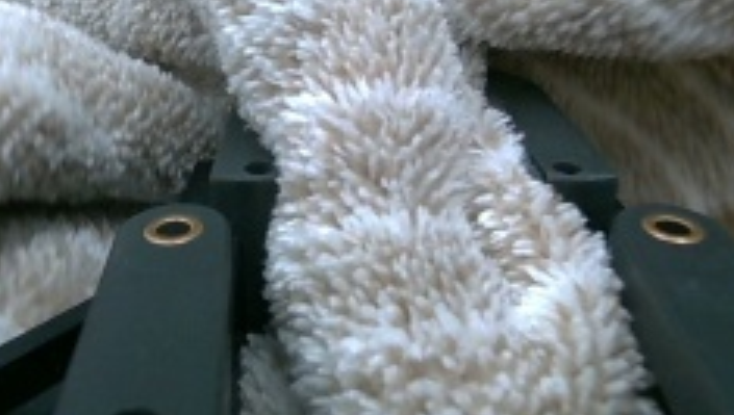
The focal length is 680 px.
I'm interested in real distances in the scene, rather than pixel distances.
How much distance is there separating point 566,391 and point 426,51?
4.0 centimetres

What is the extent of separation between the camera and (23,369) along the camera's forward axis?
6.9 cm

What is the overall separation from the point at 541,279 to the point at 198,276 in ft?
0.118

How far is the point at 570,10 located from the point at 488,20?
0.42 inches

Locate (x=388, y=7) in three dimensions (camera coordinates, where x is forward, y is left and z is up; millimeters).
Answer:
(80, -3, 24)

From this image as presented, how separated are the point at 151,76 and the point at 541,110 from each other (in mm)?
57

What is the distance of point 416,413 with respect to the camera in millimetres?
64

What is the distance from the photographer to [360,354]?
67 mm

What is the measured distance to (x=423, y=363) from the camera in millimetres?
67

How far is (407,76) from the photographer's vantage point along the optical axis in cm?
7.9

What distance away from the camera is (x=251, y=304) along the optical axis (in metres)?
0.082

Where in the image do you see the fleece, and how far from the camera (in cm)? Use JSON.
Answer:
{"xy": [413, 285], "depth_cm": 7.1}

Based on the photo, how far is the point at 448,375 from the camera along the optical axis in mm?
66

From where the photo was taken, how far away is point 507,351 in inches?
2.66

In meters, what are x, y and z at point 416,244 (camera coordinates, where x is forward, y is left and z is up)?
(0.073, -0.005, -0.004)
